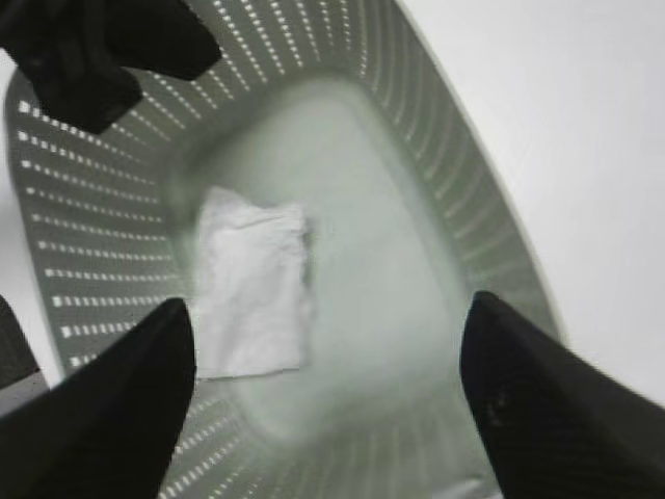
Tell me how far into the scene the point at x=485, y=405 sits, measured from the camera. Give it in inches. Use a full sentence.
The distance from the camera to the point at x=485, y=405 is 4.2 inches.
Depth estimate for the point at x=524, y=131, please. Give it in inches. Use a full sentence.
The picture puts the point at x=524, y=131 at a depth of 11.0 inches.
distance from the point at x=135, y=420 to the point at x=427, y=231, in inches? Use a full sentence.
The segment joining the point at x=135, y=420 and the point at x=427, y=231 has a length of 8.3 inches.
